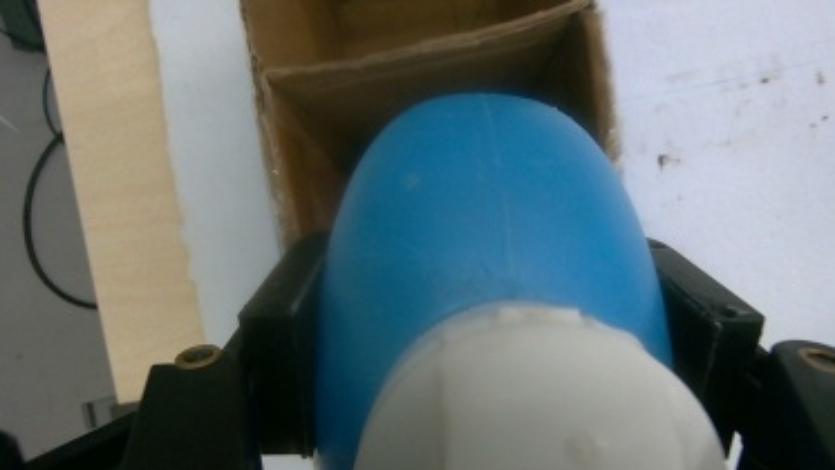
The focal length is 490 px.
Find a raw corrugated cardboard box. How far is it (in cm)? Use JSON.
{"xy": [509, 23], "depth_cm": 13.3}
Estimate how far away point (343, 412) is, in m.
0.07
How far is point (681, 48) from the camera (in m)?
0.29
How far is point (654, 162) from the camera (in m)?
0.29
